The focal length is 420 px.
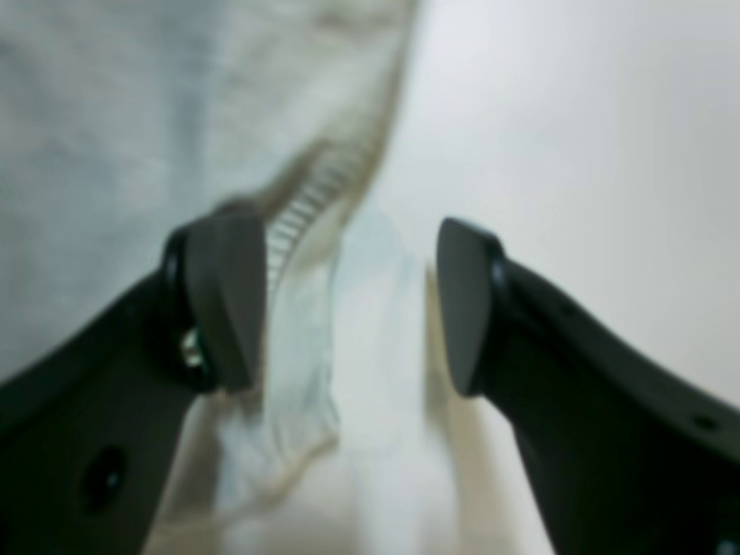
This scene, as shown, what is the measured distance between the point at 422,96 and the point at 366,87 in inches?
0.67

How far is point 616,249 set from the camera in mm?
127

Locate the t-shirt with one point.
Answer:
(48, 155)

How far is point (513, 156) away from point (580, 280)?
0.042 m

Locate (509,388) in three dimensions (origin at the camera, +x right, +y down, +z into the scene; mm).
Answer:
(27, 22, 85)

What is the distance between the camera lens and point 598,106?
12.4 centimetres

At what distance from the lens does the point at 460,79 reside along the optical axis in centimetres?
12.6

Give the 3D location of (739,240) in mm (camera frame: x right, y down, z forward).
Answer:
(106, -11, 125)

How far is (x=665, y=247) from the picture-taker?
12.6cm

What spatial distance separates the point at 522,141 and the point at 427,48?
0.128 ft

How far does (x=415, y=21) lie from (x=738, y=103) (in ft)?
0.308

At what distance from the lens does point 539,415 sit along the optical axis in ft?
0.251

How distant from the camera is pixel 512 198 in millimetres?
127

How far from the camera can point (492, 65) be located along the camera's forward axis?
0.125 metres

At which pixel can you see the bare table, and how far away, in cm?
[627,155], 12.5 cm

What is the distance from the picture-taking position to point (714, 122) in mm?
123
